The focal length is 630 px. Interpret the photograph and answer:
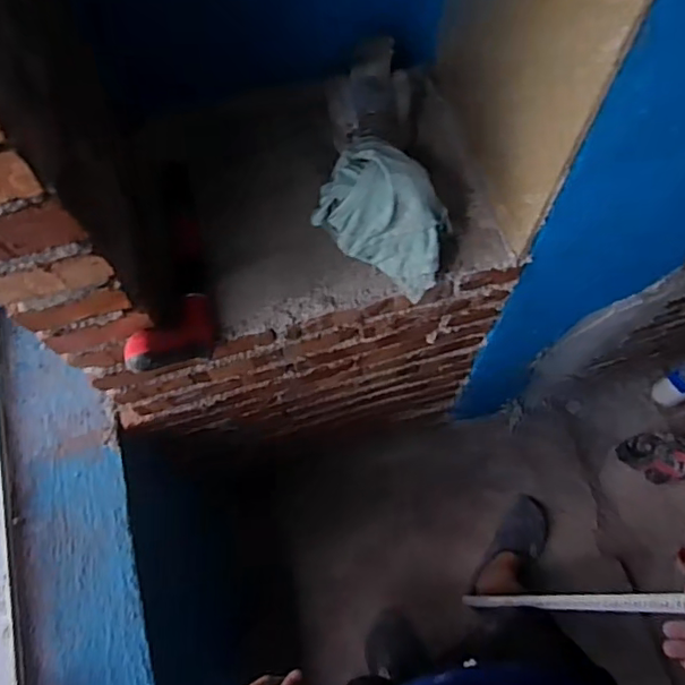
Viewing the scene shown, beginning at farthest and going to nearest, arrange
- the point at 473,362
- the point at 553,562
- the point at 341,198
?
1. the point at 553,562
2. the point at 473,362
3. the point at 341,198

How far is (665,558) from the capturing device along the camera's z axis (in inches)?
56.63

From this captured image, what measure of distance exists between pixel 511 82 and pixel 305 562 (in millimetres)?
1126

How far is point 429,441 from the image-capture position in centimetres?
157.7

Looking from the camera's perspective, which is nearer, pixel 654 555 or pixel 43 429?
pixel 43 429

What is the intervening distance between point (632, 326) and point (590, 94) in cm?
78.4

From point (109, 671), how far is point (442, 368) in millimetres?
673

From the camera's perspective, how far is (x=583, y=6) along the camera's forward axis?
50.8 centimetres

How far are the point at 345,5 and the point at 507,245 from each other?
372mm

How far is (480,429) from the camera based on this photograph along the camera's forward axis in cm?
158.4

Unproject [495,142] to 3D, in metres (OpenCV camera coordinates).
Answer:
(0.187, -0.245, 0.766)

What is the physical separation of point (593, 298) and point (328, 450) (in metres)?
0.721

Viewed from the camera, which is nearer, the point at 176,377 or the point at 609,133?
the point at 609,133

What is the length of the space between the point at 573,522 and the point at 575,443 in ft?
0.621

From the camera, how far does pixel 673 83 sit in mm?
535

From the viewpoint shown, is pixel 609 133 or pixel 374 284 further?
pixel 374 284

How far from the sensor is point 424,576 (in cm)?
152.8

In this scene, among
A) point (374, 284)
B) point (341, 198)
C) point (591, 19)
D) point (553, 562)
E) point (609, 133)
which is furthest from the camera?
point (553, 562)

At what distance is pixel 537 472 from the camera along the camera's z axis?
5.138 feet

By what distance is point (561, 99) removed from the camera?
1.918 feet

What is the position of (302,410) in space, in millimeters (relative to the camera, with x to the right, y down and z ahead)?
(-69, 118, 1111)

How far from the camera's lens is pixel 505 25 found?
2.190ft

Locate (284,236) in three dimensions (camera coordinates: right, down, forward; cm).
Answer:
(-7.7, -14.4, 85.0)
